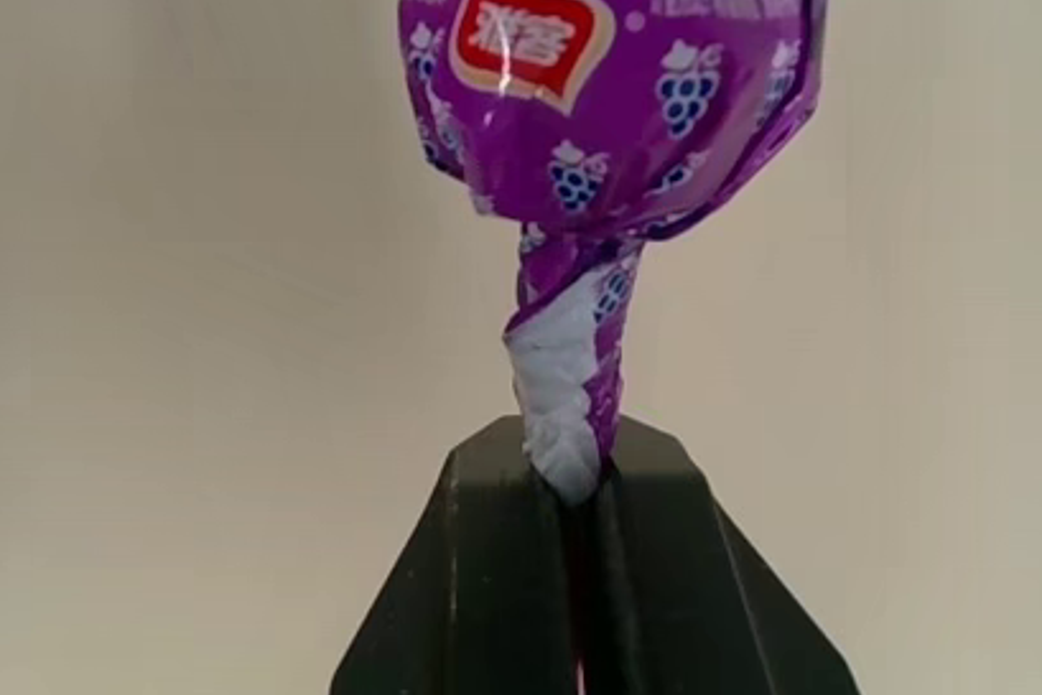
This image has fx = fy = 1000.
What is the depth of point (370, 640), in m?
0.067
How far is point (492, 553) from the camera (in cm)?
7.1
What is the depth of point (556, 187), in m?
0.070
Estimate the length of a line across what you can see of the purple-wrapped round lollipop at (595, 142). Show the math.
Actual size ≈ 2.7 cm
Endpoints: (401, 30), (711, 210)
Size in the image = √((711 - 401)² + (210 - 30)²) = 358 px
